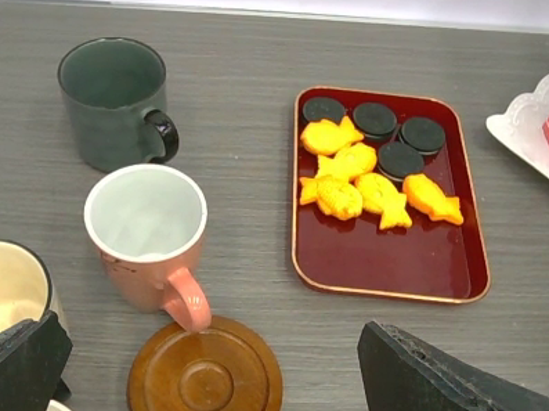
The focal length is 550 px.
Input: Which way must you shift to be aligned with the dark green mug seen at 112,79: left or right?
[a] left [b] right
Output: a
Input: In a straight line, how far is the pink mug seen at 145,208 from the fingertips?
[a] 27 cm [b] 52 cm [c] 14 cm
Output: a
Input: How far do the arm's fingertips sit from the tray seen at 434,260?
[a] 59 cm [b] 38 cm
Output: b
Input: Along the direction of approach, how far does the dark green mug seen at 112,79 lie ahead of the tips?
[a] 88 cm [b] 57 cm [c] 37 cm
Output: c
